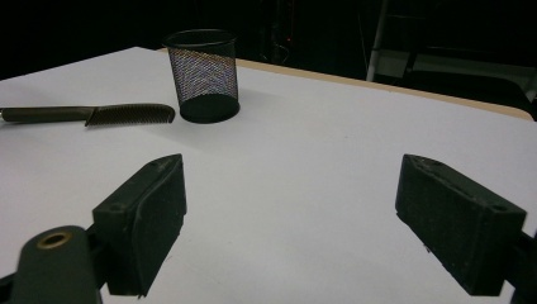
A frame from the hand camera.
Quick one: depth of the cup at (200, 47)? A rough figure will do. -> I'd estimate 30 centimetres.
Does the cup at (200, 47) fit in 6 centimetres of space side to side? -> nope
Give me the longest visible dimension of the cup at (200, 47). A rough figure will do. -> About 13 centimetres.
